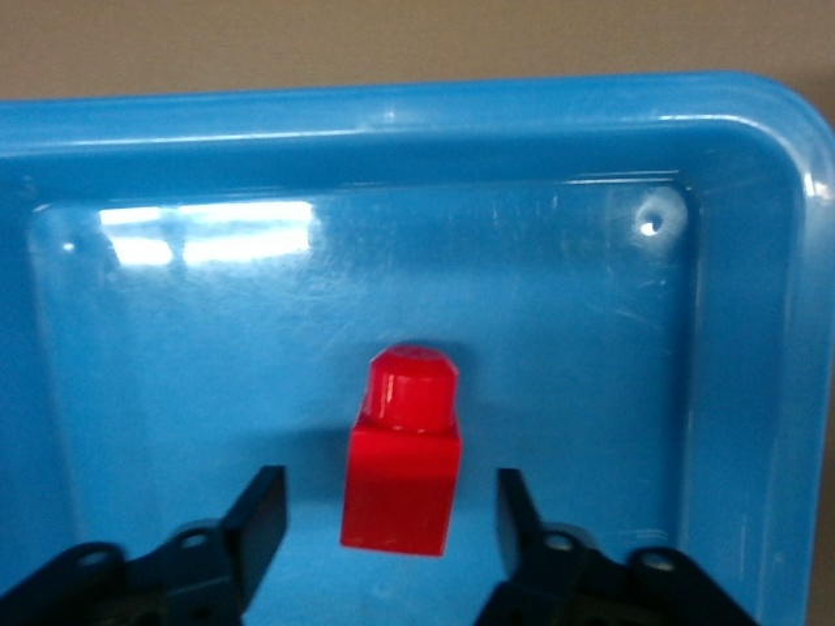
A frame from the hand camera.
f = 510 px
Operator: Is the red block located at <405, 453> less than 1 centimeter wide from edge to edge? Reply YES or NO.
Robot: NO.
Operator: On the image's horizontal axis, does the red block located at <405, 453> fall left or right of the blue tray located at <613, 244>?
Robot: Left.
Operator: To reach the red block located at <405, 453>, which vertical direction in the picture must the blue tray located at <613, 244> travel?
Robot: Down.
